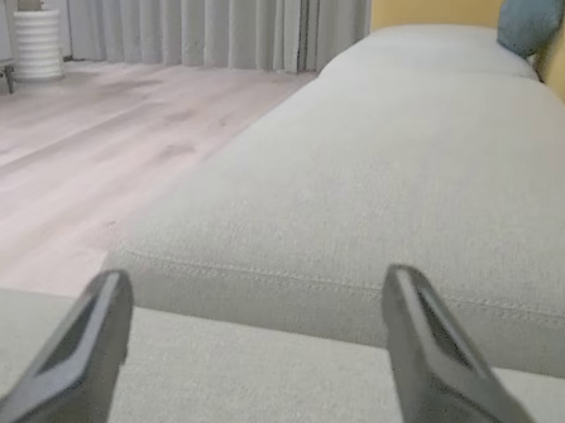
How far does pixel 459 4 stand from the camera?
2.610 m

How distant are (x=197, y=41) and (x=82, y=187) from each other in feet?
7.632

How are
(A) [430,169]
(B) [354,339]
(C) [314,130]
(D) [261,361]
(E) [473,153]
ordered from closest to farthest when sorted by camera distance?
1. (D) [261,361]
2. (B) [354,339]
3. (A) [430,169]
4. (E) [473,153]
5. (C) [314,130]

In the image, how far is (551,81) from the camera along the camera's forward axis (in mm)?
1620

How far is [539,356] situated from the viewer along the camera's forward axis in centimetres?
50.8

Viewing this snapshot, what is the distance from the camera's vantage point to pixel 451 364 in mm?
86

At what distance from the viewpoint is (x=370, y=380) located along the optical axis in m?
0.353

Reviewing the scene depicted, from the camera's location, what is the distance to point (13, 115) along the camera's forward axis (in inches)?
103.73

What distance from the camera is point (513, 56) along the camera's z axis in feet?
5.767

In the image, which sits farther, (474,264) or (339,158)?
(339,158)

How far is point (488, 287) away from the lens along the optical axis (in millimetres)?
532

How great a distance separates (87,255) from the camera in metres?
1.344

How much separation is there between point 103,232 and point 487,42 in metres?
1.350

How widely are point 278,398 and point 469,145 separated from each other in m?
0.593

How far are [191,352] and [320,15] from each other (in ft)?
11.489

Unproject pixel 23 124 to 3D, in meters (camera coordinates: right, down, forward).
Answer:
(-1.044, -0.350, 2.462)

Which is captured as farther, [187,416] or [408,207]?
[408,207]

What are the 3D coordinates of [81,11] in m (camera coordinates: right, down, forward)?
(-1.309, -1.295, 4.027)

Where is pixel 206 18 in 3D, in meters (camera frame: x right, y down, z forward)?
(-0.467, -1.173, 3.817)

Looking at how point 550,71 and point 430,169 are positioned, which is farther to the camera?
point 550,71

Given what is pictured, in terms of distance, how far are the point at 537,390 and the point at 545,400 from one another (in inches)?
0.55

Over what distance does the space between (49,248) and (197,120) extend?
1295 mm

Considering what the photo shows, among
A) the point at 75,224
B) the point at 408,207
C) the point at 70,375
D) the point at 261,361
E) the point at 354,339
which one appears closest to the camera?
the point at 70,375
